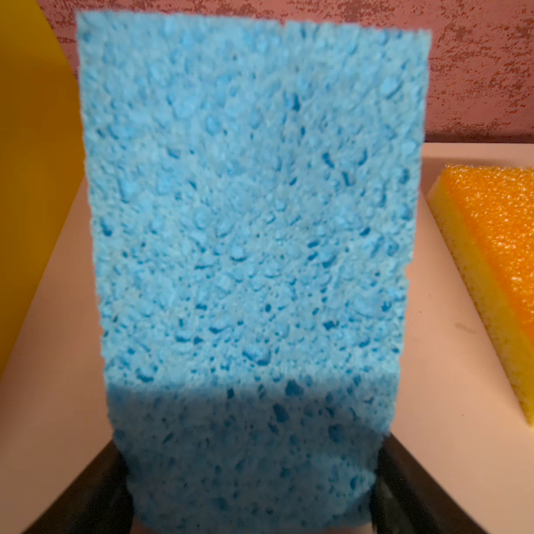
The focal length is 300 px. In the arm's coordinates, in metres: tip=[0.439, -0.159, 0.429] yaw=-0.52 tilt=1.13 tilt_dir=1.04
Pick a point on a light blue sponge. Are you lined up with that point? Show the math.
Light blue sponge: pixel (244, 231)
Where the gripper would land if lowered straight down: (252, 434)
Gap right in the image ≈ -0.004 m
Gap up in the image ≈ 0.027 m
Image right, in the arm's axes = (cos(yaw), sin(yaw)) = (cos(-0.52), sin(-0.52)) = (0.868, -0.497)
Image up, in the arm's axes = (-sin(yaw), cos(yaw)) = (0.497, 0.868)
Move = gap right × image right + gap up × image up = -0.004 × (0.868, -0.497) + 0.027 × (0.497, 0.868) = (0.010, 0.025) m
Goal = tip + move = (0.439, -0.159) + (0.010, 0.025) = (0.449, -0.134) m
Length of the move = √(0.010² + 0.025²) = 0.027 m
Lined up (within 0.02 m)? 0.027 ≥ 0.02, so no
